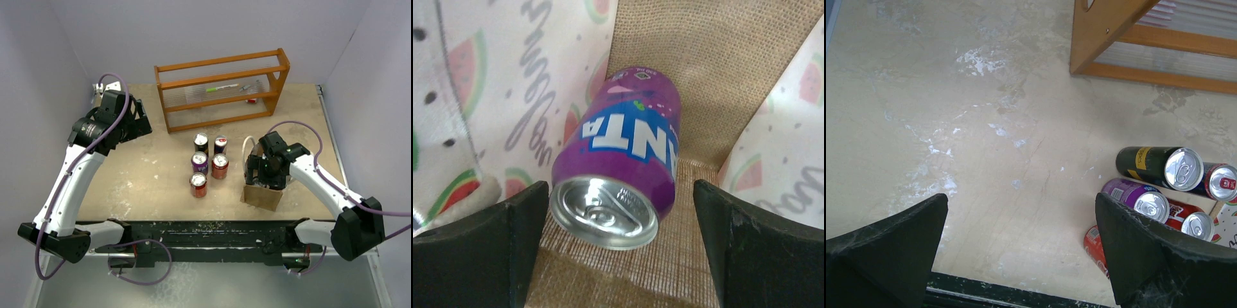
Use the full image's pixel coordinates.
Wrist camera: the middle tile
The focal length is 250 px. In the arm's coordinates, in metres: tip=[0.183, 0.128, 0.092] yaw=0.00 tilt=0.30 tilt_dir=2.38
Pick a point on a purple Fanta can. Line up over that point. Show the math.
Purple Fanta can: pixel (619, 168)
Spot straight below the gripper: (620, 184)
Gap right in the image ≈ 0.006 m
Gap up in the image ≈ 0.035 m
Image right, in the arm's axes = (cos(yaw), sin(yaw)) = (cos(0.00), sin(0.00)) = (1.000, 0.000)
Image up, in the arm's axes = (-sin(yaw), cos(yaw)) = (0.000, 1.000)
Move = gap right × image right + gap up × image up = 0.006 × (1.000, 0.000) + 0.035 × (0.000, 1.000) = (0.006, 0.035) m
New position = tip + move = (0.183, 0.128) + (0.006, 0.035) = (0.189, 0.163) m
Length of the move = √(0.006² + 0.035²) = 0.036 m
Lined up before the move (within 0.02 m)? 0.036 ≥ 0.02, so no
